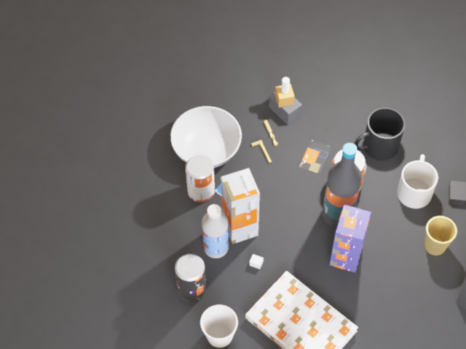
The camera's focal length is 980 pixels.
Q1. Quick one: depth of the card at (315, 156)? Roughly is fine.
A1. 2.5 m

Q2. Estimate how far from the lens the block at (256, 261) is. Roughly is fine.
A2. 2.3 m

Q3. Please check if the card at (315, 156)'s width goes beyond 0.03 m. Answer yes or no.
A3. yes

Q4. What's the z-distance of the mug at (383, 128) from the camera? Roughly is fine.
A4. 2.5 m

